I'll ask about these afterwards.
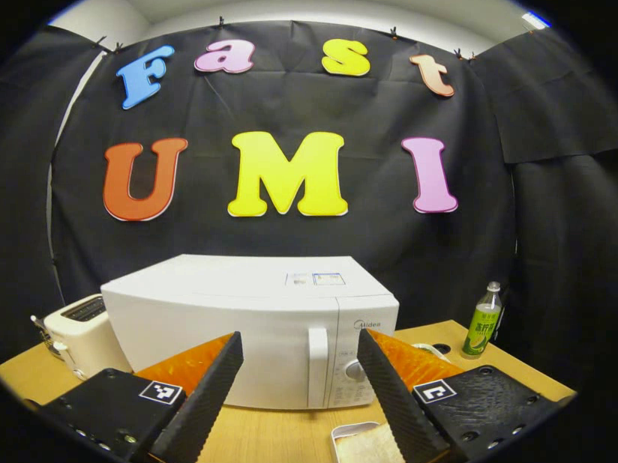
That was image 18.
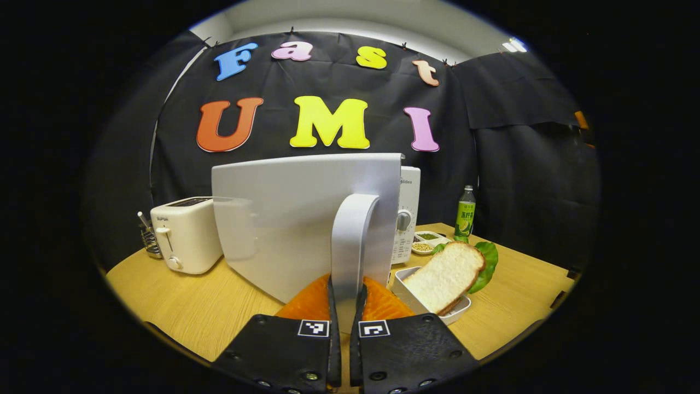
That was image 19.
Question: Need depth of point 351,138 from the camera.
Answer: ~72.2 cm.

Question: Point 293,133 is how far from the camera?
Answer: ~65.9 cm.

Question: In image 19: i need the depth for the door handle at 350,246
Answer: ~10.2 cm.

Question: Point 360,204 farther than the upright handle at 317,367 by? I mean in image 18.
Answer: ~45.2 cm.

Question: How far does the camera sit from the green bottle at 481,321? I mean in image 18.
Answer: ~35.5 cm.

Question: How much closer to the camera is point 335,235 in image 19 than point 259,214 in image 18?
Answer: 56.4 cm.

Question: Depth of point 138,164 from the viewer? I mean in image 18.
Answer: ~59.2 cm.

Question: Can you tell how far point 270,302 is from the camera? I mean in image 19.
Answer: ~21.5 cm.

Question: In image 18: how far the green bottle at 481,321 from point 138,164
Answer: ~101.8 cm.

